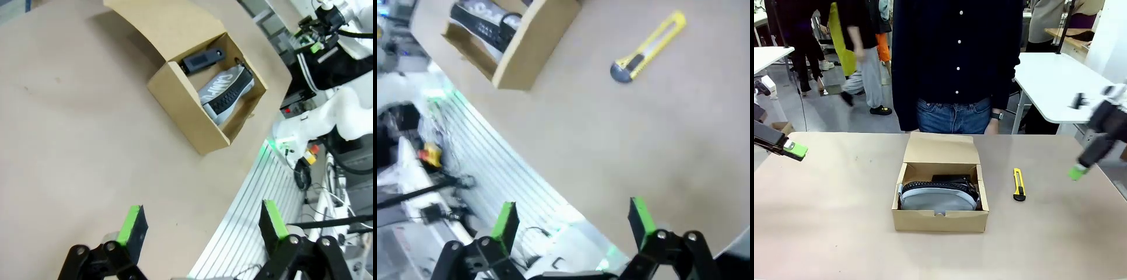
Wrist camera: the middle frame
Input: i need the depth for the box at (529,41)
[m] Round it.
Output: 0.28 m.
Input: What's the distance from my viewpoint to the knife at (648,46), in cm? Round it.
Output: 26 cm.
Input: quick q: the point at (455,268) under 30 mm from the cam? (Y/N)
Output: N.
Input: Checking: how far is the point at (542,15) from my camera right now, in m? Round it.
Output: 0.26 m.
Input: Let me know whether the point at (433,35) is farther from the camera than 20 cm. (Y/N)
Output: Y.
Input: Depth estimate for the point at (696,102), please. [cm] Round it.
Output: 25 cm.
